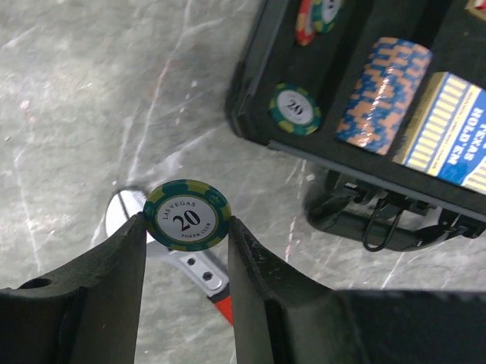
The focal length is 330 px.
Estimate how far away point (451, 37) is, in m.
0.217
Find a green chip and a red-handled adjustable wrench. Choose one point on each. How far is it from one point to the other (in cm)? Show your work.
Green chip: pixel (186, 210), depth ≈ 14.2 cm
Red-handled adjustable wrench: pixel (193, 262), depth ≈ 27.7 cm
Difference in the image plane ≈ 5.3 cm
Depth difference = 27.7 - 14.2 = 13.5 cm
Total distance = sqrt(difference in the image plane^2 + depth difference^2) = sqrt(5.3^2 + 13.5^2) = 14.5 cm
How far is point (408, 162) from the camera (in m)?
0.228
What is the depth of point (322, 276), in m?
0.321
